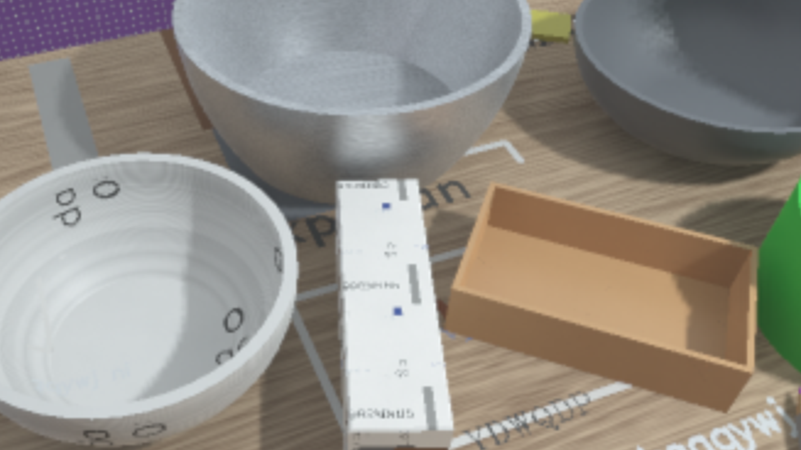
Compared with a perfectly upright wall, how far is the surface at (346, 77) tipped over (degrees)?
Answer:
90
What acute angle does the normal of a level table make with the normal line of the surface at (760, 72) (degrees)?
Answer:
37
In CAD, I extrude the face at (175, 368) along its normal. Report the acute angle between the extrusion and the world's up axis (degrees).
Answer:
0
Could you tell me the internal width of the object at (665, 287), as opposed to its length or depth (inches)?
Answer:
2.2
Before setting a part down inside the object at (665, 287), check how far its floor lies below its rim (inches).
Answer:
0.9
